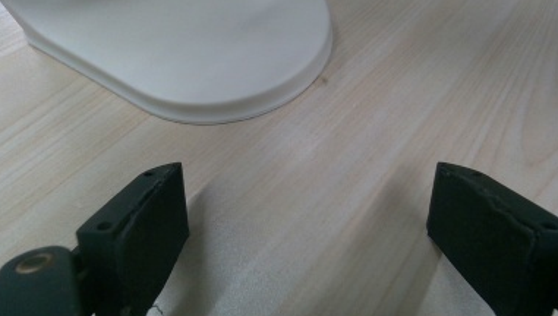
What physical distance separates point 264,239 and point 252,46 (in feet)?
0.259

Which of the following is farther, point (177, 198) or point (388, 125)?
point (388, 125)

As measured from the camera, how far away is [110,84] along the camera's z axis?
129 millimetres

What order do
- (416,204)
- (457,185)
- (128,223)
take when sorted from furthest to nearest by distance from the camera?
1. (416,204)
2. (457,185)
3. (128,223)

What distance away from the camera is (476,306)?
0.294 feet

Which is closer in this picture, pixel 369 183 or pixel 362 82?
pixel 369 183

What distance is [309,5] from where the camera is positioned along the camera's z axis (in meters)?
0.146

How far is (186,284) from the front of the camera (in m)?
0.095

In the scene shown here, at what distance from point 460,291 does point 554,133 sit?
0.076 metres

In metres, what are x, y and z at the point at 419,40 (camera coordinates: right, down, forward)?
(0.067, -0.056, 0.151)

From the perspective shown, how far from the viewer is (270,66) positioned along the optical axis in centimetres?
12.7

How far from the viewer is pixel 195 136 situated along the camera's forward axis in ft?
0.401

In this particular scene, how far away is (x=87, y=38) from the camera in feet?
0.432

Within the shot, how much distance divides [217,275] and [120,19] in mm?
116

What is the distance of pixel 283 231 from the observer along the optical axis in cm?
10.3

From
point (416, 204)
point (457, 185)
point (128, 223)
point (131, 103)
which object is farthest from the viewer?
point (131, 103)

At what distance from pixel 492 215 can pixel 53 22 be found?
0.565ft

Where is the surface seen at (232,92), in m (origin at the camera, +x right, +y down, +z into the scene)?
(-0.018, -0.025, 0.121)

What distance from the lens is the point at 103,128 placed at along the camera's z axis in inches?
4.86

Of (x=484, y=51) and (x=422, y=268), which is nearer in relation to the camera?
(x=422, y=268)

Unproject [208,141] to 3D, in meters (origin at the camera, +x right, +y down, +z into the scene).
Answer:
(-0.027, -0.006, 0.122)

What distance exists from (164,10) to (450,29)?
5.32 inches

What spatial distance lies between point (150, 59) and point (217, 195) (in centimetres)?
6.3
